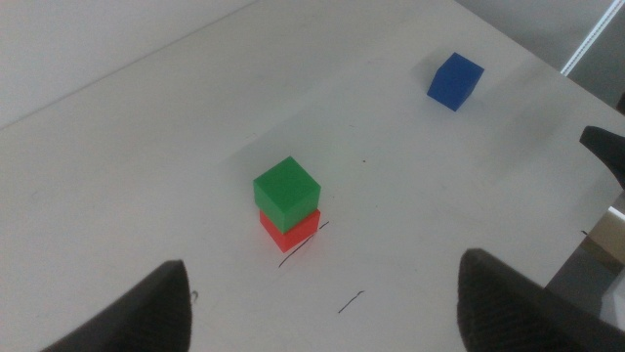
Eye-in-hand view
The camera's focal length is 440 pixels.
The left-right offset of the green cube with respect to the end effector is 2.8 cm left.
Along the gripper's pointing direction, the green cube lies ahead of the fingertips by 29.1 cm.
